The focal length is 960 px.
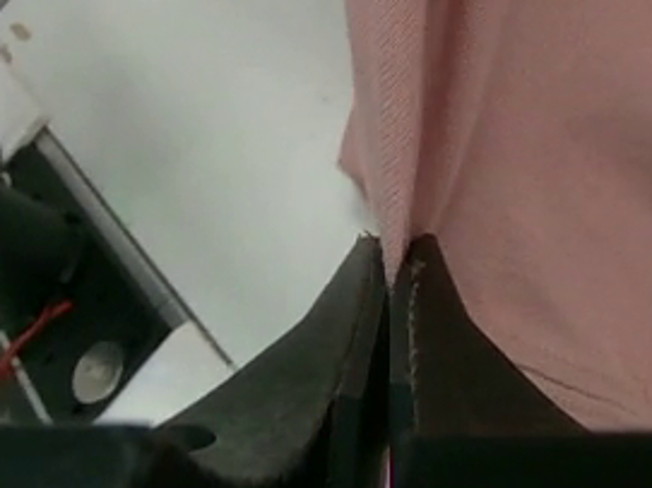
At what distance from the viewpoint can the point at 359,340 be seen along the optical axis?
103 millimetres

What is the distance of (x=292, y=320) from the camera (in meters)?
0.425

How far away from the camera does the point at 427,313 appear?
0.362 feet

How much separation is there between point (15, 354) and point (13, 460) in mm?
503

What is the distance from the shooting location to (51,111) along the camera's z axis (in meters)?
0.605

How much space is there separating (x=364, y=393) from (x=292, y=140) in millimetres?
384

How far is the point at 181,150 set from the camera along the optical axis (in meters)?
0.516

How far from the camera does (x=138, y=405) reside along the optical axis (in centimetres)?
45.6

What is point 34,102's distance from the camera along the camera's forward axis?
2.030ft

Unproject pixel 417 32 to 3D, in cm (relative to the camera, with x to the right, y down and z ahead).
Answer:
(1.2, -2.9, 12.6)

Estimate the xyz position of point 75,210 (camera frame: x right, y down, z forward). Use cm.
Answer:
(-13.6, -2.0, 54.0)

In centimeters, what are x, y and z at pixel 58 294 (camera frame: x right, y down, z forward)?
(-13.5, 2.4, 50.8)

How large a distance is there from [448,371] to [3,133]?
57.8 centimetres

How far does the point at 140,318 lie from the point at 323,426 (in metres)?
0.402

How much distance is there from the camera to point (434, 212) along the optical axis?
14.6 centimetres

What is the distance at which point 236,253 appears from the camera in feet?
1.513
